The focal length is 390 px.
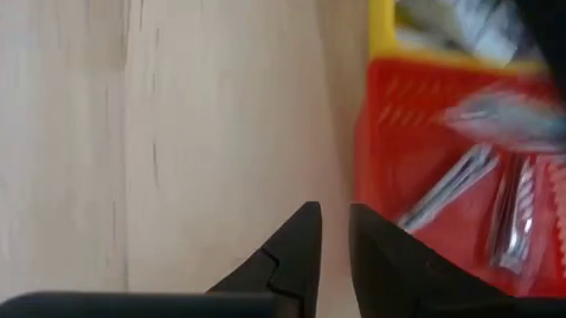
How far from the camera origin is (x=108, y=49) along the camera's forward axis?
0.675 ft

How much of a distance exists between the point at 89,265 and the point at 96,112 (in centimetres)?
7.4

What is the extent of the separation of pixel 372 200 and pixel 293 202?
2.21 inches

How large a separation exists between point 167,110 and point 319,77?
86 millimetres

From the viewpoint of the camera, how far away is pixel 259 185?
201 mm

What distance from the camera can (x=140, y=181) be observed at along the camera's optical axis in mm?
192

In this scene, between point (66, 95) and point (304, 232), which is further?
point (66, 95)

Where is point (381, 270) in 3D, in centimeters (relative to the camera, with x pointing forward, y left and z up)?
(7.6, -2.0, -2.2)

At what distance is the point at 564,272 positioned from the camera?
8.17 inches

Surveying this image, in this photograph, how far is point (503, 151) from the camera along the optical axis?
0.734 ft

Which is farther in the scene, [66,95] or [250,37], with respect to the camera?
[250,37]

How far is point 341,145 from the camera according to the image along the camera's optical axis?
21.4 cm

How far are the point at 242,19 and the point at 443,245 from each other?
17.2 cm

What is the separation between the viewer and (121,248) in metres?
0.18

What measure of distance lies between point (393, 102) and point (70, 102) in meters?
0.16

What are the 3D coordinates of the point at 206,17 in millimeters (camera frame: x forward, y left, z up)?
(220, 43, 81)

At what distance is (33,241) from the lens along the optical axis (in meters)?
0.18

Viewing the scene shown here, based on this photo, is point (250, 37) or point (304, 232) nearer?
point (304, 232)

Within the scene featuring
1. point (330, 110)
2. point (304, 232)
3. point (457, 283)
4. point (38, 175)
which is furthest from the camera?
point (330, 110)

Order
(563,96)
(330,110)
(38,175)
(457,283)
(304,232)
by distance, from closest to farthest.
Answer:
1. (457,283)
2. (304,232)
3. (563,96)
4. (38,175)
5. (330,110)

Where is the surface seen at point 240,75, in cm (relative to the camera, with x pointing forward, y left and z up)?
(21.4, 2.3, 4.7)

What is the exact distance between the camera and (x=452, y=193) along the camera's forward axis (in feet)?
0.66

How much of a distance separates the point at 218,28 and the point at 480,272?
0.20 meters
